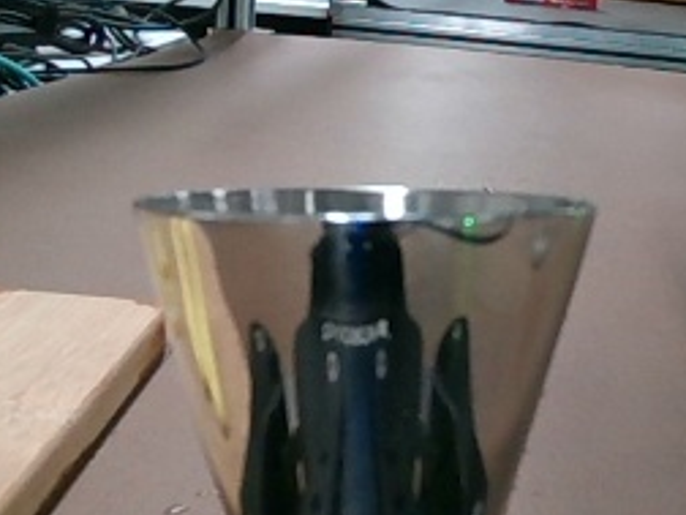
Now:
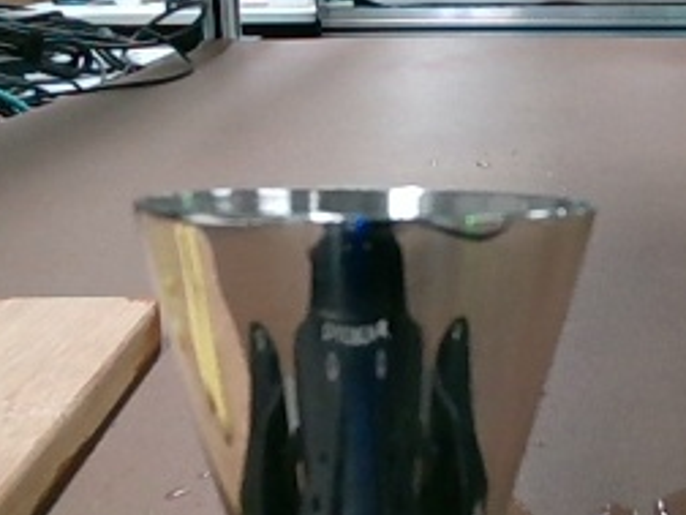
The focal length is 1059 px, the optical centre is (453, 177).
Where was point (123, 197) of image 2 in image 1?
[128, 190]
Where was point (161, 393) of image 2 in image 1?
[163, 403]
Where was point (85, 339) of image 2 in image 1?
[93, 341]
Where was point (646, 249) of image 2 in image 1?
[647, 296]
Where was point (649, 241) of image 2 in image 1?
[650, 287]
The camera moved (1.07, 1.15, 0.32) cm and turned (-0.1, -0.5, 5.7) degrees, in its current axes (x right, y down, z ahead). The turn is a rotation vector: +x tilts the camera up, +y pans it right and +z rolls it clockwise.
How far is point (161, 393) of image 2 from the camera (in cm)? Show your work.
Same point in image 1: (163, 403)
Lens distortion: small
Without the rotation = (163, 403) rotated by (0.1, 0.5, -5.7) degrees = (197, 428)
Disparity in x = 197 - 161 = 36 px
Pixels from centre = 197 - 453 = -256 px
Depth = (focal length * move right - pixels from centre * move ahead) / disparity = (1059 * 1.07 - (-256) * 0.32) / 36 = (1133.13 - (-81.92)) / 36 = 1215.05 / 36 = 33.8 cm
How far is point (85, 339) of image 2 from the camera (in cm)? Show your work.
Same point in image 1: (93, 341)
Lens distortion: small
Without the rotation = (93, 341) rotated by (0.1, 0.5, -5.7) degrees = (121, 373)
Disparity in x = 121 - 85 = 36 px
Pixels from centre = 121 - 453 = -332 px
Depth = (focal length * move right - pixels from centre * move ahead) / disparity = (1059 * 1.07 - (-332) * 0.32) / 36 = (1133.13 - (-106.24)) / 36 = 1239.37 / 36 = 34.4 cm
